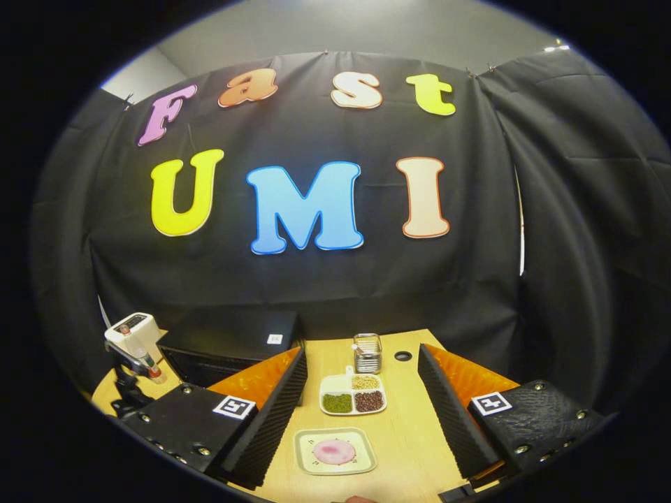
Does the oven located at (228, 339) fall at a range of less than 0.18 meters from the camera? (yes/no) No
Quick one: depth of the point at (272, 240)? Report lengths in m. 0.641 meters
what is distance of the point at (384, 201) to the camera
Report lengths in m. 0.625 meters
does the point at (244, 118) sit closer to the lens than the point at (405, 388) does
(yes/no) No
